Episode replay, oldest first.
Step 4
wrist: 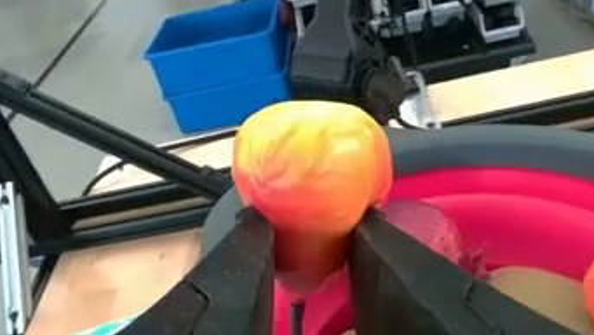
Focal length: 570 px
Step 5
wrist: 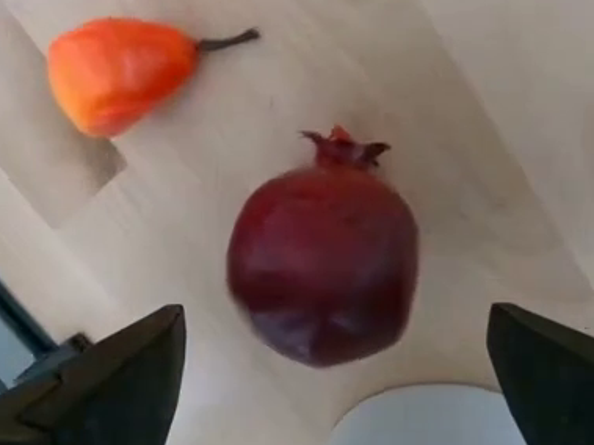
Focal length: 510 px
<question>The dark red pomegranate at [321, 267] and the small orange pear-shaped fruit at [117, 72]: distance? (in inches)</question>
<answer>Around 2.5 inches.</answer>
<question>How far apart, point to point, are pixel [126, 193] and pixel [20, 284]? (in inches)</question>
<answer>Around 2.9 inches.</answer>
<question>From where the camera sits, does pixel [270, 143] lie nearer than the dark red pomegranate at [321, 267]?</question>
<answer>No.</answer>
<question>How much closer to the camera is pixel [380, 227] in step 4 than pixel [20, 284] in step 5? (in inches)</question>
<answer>3.8 inches.</answer>
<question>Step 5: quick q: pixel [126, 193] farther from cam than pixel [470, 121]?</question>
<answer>Yes.</answer>
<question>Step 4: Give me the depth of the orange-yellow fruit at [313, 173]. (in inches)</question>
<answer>Around 3.7 inches.</answer>
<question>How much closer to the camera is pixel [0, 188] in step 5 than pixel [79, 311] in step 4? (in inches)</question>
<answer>14.4 inches.</answer>
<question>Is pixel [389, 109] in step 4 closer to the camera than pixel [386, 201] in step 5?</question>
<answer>No.</answer>
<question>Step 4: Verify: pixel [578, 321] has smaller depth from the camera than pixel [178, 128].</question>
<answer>Yes.</answer>
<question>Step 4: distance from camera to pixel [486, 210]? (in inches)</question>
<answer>Around 9.5 inches.</answer>
